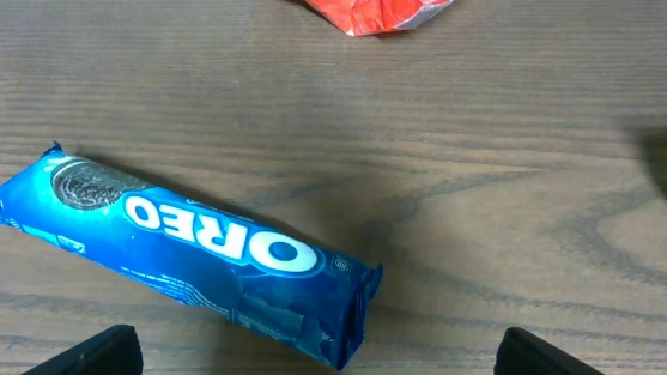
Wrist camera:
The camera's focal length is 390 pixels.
Input: If pixel rows were numbered from the bottom of the photo upward, which of the red packet located at x=367, y=13 or the Oreo packet located at x=218, y=261 would sit on a higher-numbered row?
Output: The red packet
Input: To push the Oreo packet located at x=218, y=261 away from the red packet located at x=367, y=13, which side of the Oreo packet located at x=218, y=261 does my hand go on, left or right, from the camera's view?
Output: Right
Input: Reading the image from its top edge downward, does the red packet located at x=367, y=13 come after the Oreo packet located at x=218, y=261?
Output: No
Input: Which way, left or right in the image, would the red packet located at x=367, y=13 be shoved if the Oreo packet located at x=218, y=261 were pushed straight into it?
Output: Right
